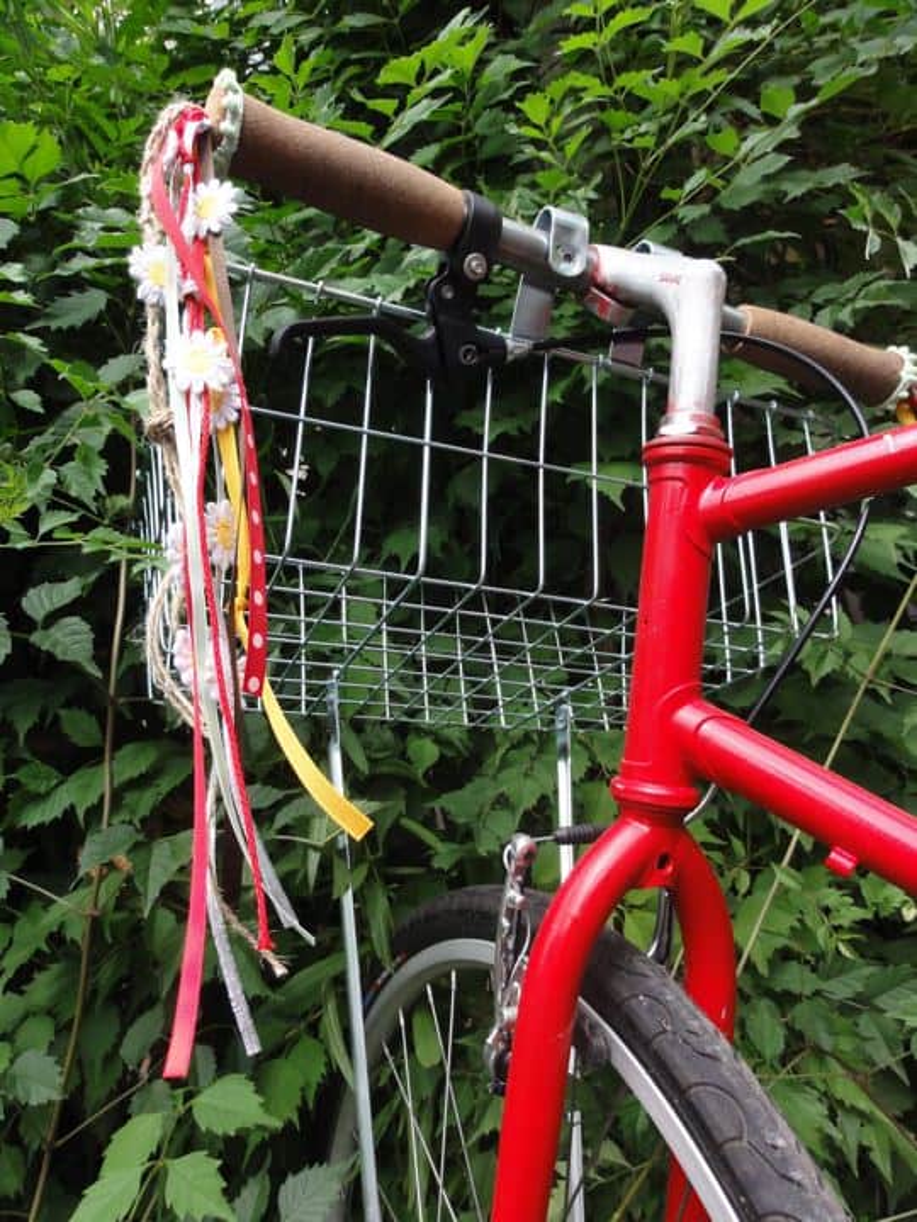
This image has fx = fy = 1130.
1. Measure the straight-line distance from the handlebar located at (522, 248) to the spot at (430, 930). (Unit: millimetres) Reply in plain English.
They're about 424 mm apart.
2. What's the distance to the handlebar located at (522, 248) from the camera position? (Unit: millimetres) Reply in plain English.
Roughly 548 mm from the viewpoint.
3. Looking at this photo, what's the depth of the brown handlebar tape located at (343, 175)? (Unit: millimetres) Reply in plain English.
Looks like 527 mm.
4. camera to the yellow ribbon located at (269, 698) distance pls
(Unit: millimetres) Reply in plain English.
Approximately 536 mm.
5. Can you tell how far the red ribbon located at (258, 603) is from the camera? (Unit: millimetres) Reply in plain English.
513 mm from the camera.
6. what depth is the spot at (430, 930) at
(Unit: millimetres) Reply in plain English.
It's about 727 mm away.
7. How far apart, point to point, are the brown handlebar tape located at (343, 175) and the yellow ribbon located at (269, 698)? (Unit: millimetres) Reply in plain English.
They're about 247 mm apart.
